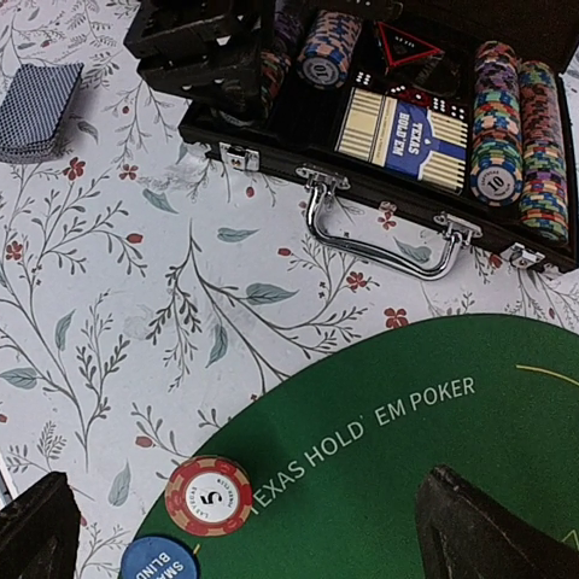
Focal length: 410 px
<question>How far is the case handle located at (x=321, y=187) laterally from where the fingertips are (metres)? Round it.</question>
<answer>I'd say 0.05 m right.</answer>
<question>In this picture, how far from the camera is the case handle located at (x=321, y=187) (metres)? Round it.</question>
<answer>Maybe 0.25 m.</answer>
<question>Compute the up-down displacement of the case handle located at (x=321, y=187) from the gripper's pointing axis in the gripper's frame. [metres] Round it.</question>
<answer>Moving 0.04 m up aligns it.</answer>
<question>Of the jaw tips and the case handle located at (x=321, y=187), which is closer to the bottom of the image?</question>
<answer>The jaw tips are closer to the bottom edge than the case handle located at (x=321, y=187).</answer>
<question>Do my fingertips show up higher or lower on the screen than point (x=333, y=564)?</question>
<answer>In the photo, the fingertips appear higher than point (x=333, y=564).</answer>
